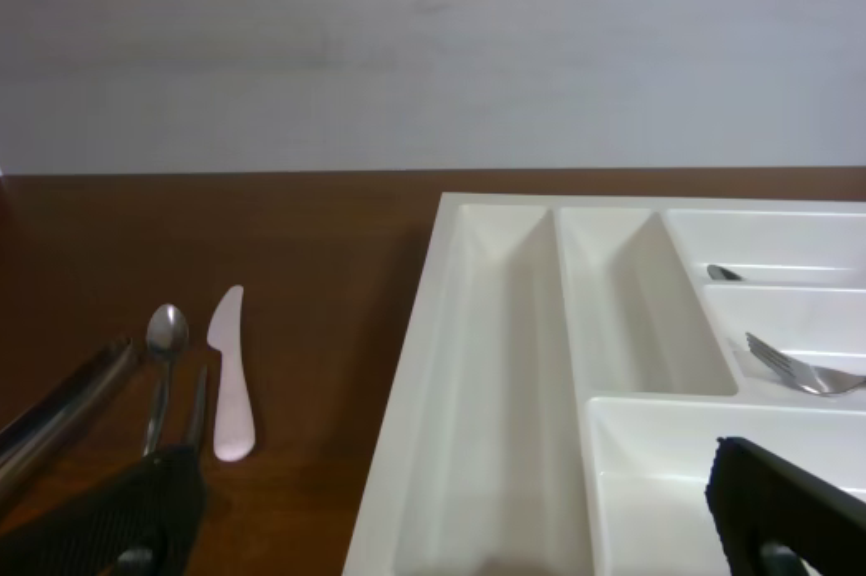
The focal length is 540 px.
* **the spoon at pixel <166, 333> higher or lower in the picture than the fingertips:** higher
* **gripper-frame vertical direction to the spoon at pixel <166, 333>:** down
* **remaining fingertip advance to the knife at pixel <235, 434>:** 16.1 cm
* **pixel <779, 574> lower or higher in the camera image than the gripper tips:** lower
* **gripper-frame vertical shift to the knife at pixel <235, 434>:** 13.9 cm down
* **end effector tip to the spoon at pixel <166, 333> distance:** 34.1 cm
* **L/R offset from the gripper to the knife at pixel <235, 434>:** 12.6 cm left
